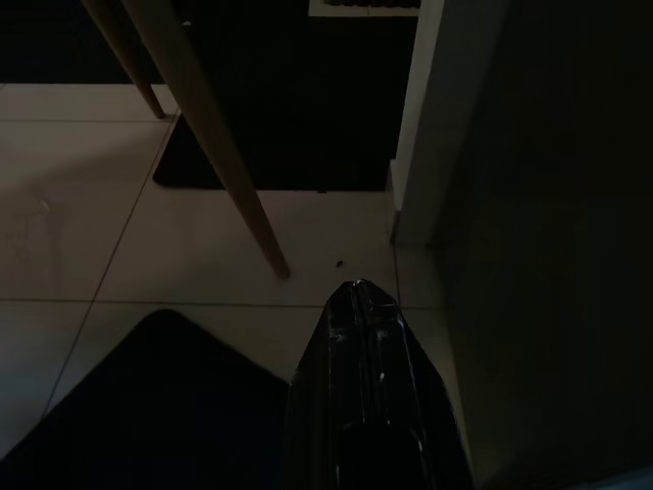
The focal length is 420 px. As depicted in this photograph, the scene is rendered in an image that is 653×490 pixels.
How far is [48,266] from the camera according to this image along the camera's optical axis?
852mm

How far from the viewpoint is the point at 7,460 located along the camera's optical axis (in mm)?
614

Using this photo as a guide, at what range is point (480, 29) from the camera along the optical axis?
0.538 meters

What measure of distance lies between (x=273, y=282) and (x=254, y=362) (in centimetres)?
16.6

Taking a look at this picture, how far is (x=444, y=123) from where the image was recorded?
2.118 feet

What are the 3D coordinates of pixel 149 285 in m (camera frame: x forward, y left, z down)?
(0.823, 0.362, 0.082)

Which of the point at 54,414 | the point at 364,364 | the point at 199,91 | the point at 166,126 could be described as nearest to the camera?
the point at 364,364

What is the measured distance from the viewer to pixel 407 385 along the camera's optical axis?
71 mm

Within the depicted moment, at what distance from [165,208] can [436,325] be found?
0.638 meters

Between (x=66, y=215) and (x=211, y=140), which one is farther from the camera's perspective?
(x=66, y=215)

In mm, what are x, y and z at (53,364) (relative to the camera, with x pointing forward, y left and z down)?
(724, 489, 213)

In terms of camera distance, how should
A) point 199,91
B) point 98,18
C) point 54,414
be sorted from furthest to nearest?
point 98,18 > point 54,414 > point 199,91

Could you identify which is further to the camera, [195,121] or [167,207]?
[167,207]

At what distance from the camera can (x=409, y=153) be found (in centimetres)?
71.3

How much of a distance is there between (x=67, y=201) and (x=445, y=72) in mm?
870

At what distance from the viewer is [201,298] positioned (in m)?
0.804

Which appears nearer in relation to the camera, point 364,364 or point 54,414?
point 364,364

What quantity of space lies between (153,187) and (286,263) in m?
0.419

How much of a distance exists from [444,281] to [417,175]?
0.203 metres

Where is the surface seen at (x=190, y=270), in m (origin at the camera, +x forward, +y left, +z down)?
(0.842, 0.287, 0.053)

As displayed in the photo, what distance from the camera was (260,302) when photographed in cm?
79.7

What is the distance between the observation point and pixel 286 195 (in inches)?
37.74

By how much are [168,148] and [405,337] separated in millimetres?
1113
